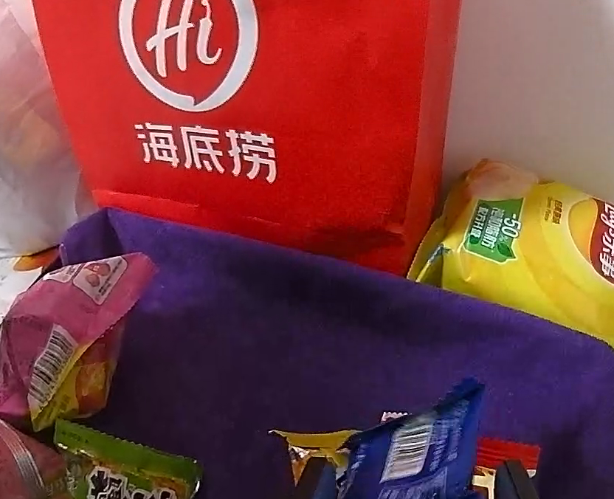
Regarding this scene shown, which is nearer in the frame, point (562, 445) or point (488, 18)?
point (562, 445)

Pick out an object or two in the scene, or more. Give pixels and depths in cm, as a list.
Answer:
- purple cloth (273, 333): 24.1 cm

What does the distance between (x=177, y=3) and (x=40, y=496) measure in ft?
0.72

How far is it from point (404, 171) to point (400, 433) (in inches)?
4.47

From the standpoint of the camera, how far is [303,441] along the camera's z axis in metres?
0.14

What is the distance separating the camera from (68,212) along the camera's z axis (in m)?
0.32

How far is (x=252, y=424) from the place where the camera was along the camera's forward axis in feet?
0.67

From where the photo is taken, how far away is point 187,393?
0.726 feet

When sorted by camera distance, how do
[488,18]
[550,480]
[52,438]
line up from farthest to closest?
1. [488,18]
2. [52,438]
3. [550,480]

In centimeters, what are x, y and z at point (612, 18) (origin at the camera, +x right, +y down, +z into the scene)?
(15.9, -14.8, 19.6)

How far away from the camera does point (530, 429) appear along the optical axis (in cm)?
17.6

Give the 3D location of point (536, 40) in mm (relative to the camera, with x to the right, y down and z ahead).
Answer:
(124, -133, 227)

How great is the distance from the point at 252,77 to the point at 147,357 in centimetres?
15.5

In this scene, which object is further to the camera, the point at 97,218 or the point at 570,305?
the point at 97,218

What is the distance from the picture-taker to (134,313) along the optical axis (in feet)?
0.88

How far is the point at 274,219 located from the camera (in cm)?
24.2

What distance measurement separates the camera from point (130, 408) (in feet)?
0.71

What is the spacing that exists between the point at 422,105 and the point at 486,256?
9.4 cm
